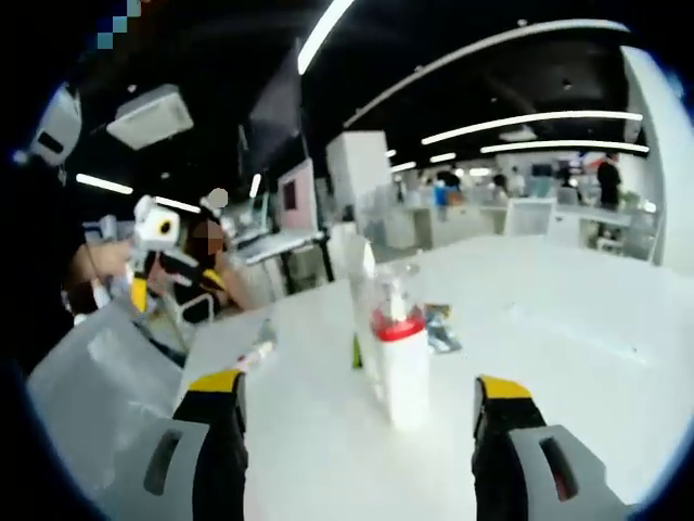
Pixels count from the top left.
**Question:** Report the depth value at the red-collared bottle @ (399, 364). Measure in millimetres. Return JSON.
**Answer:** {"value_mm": 168}

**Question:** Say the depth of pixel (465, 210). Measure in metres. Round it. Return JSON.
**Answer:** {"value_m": 2.44}

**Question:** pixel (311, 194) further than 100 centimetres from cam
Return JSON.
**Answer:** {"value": false}

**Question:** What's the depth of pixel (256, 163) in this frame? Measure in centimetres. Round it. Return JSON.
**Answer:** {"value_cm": 87}

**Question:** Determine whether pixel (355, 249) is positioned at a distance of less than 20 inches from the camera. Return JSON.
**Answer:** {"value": true}

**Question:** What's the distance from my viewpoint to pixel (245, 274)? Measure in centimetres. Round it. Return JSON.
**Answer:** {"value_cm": 165}

